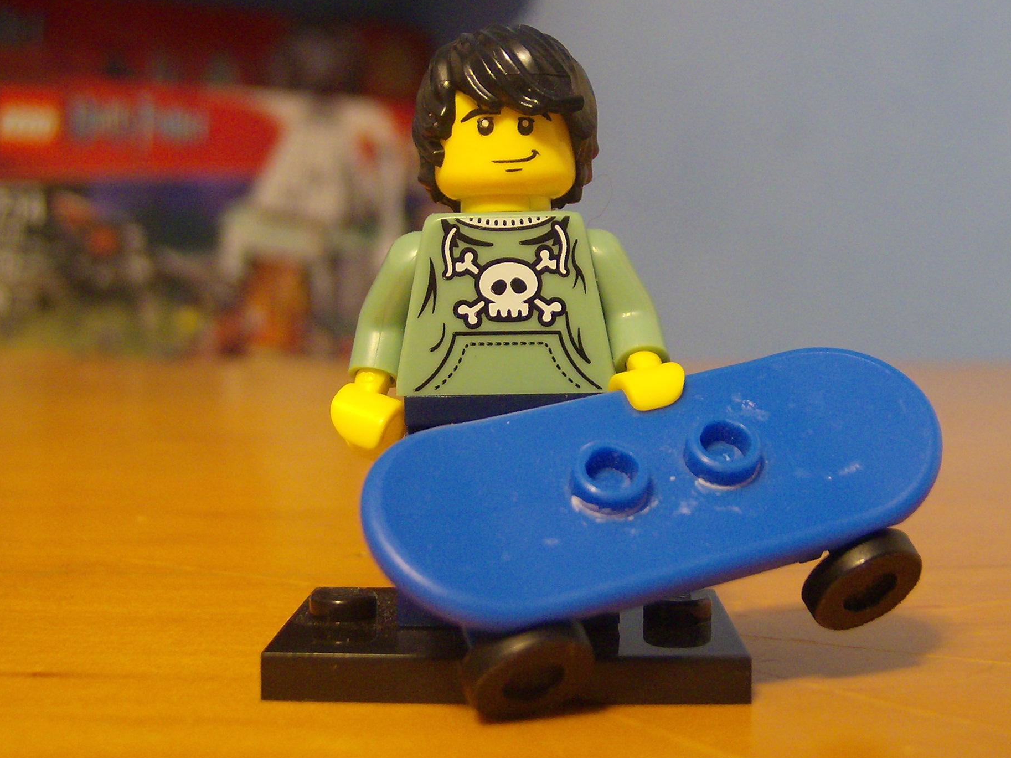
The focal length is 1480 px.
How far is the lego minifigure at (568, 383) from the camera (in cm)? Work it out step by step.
Opposite edges: (520, 26), (520, 719)
Real size ≈ 5.0 cm
Apparent size = 719 - 26 = 693 px
Distance = focal length × real size / apparent size = 1480 × 5.0 / 693 = 10.7 cm
